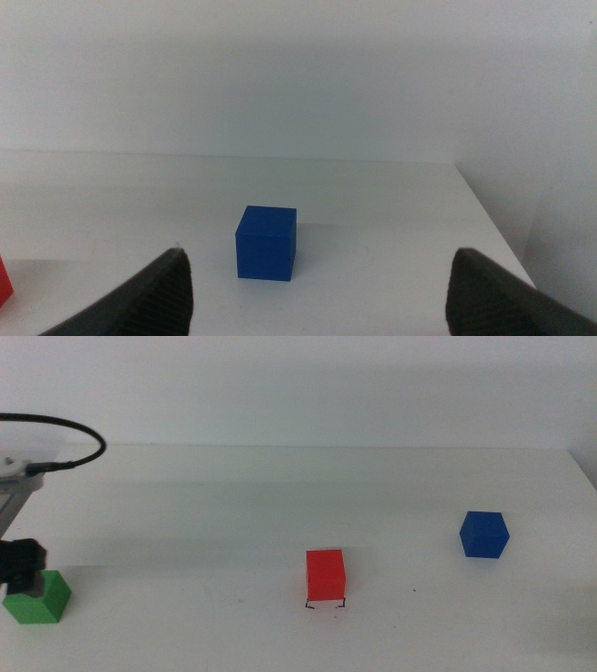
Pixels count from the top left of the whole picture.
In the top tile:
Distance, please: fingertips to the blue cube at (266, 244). 261 millimetres
